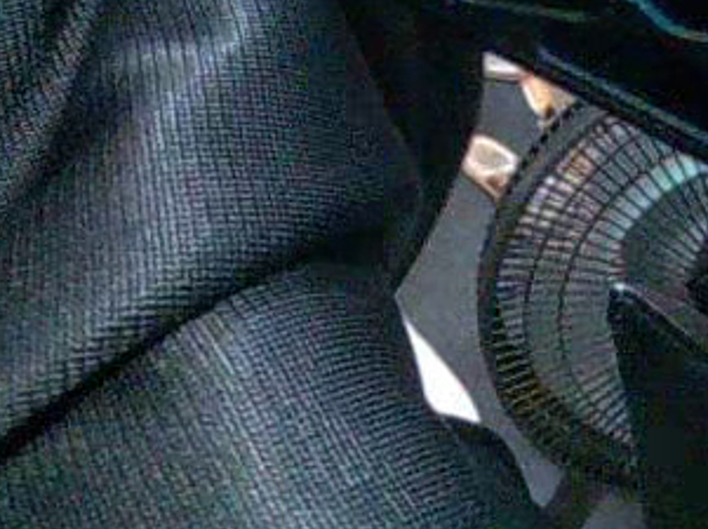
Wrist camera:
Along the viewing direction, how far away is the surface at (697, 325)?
10.1 centimetres.
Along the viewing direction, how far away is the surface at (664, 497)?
9.6 centimetres.
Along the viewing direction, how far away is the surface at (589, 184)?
57.5 centimetres.
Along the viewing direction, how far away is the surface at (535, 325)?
60.7 centimetres.
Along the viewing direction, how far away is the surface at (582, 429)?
63.5 centimetres.
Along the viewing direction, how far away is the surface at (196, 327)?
6.3 centimetres.
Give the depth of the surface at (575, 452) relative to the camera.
63.8 centimetres.
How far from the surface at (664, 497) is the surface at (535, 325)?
51.7 centimetres.
